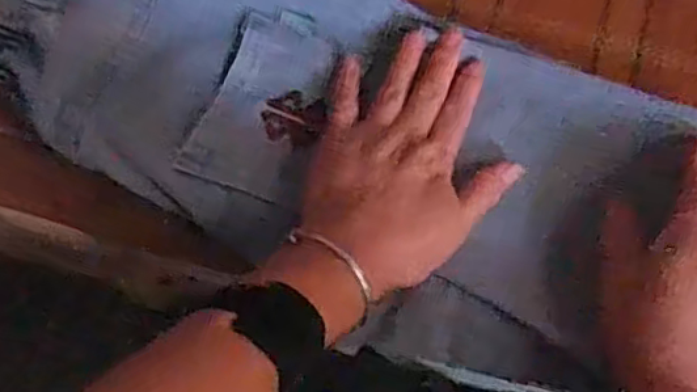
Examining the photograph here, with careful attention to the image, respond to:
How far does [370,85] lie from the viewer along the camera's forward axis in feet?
1.594

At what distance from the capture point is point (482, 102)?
0.490 m

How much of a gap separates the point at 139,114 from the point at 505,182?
229mm

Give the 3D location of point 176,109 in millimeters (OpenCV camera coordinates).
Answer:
(-108, -54, 475)

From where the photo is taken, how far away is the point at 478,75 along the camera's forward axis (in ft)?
1.611

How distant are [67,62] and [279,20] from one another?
0.448ft

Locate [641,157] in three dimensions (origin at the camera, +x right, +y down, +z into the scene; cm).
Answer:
(17.9, -2.3, 46.8)

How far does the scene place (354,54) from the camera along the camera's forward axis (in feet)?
1.628

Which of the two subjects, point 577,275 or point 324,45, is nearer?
point 577,275

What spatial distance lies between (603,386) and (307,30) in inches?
11.21

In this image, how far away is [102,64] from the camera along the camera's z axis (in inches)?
18.51

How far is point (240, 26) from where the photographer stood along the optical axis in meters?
0.496

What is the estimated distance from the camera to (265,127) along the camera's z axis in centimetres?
48.1

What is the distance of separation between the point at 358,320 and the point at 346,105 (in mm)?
150

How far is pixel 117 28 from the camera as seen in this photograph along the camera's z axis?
0.475 meters

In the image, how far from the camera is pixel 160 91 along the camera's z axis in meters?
0.476

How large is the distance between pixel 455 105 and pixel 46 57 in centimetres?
25.3

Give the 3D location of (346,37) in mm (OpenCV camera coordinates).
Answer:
(-2, -105, 501)

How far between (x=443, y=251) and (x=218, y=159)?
0.150 m
